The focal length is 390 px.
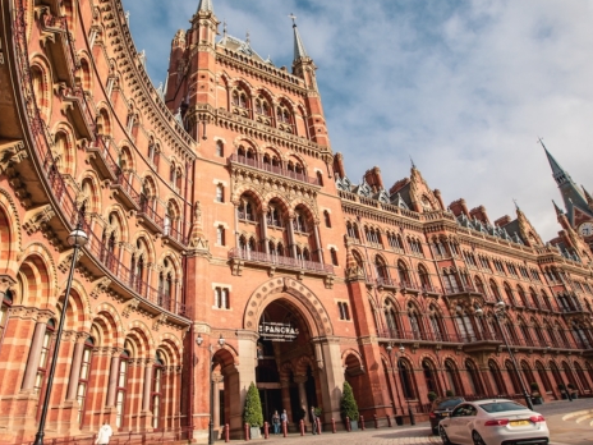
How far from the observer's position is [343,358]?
26.6 meters

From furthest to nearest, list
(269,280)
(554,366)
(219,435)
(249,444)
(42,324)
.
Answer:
(554,366)
(269,280)
(219,435)
(249,444)
(42,324)

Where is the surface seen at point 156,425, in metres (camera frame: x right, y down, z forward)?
(-6.52, 9.40, 17.95)

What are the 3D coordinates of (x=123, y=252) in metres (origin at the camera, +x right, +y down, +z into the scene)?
(-7.75, 1.34, 17.09)

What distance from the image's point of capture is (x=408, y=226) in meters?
41.2

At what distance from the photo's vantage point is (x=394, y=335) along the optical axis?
110 feet

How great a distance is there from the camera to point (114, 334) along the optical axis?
1548 centimetres

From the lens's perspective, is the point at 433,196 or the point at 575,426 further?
the point at 433,196

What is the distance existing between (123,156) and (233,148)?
12021 millimetres

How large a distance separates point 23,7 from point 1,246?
641 cm

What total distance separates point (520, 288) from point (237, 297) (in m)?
38.3

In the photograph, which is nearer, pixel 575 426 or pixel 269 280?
pixel 575 426

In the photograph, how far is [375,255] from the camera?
37.1 m

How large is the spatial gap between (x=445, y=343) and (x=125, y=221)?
28.5 m

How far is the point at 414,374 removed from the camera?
1260 inches

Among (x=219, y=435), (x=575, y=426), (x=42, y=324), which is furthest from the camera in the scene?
(x=219, y=435)

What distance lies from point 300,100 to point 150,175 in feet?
69.5

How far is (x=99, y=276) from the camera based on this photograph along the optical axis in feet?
46.9

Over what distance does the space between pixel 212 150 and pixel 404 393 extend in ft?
77.7

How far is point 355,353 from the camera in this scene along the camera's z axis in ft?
89.6

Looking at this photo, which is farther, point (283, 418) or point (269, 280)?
point (269, 280)

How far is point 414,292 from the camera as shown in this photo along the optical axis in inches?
1445

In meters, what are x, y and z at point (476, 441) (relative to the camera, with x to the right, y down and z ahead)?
(4.37, 5.38, 10.09)
